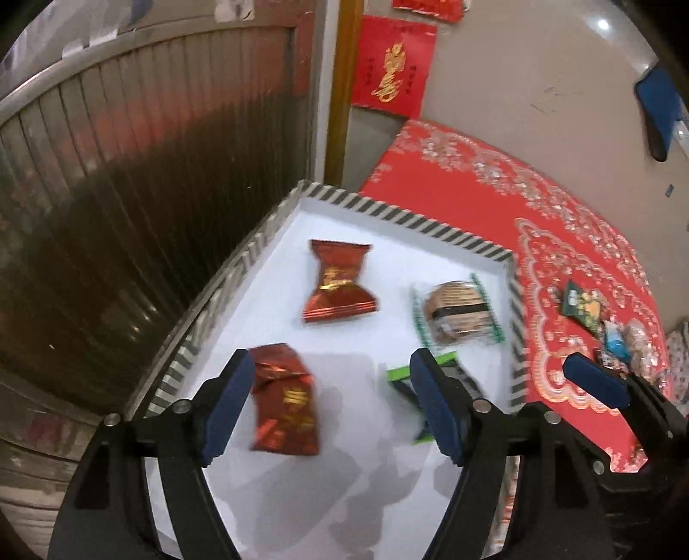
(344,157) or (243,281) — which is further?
(344,157)

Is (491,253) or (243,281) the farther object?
(491,253)

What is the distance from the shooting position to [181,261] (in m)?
0.346

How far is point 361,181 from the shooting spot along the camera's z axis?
0.758m

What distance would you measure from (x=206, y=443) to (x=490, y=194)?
17.74 inches

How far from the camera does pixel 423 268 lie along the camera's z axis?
23.6 centimetres

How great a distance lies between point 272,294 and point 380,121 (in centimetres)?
60.4

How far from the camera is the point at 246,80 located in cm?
29.7

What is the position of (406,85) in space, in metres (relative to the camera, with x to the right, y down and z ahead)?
(0.175, -0.460, 0.478)

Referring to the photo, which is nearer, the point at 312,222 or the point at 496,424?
the point at 496,424

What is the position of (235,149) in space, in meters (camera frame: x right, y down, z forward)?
(-0.151, -0.210, 0.362)

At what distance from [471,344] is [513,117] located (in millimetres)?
599

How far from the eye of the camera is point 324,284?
0.602 ft

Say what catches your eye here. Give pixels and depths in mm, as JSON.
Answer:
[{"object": "crumpled red candy", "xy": [284, 405], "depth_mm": 131}, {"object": "striped tray", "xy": [405, 216], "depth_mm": 231}]

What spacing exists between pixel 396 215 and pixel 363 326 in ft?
0.351

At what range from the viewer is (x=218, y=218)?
395 mm

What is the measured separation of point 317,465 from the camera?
0.136 metres

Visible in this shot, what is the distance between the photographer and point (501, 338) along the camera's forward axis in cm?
18.5
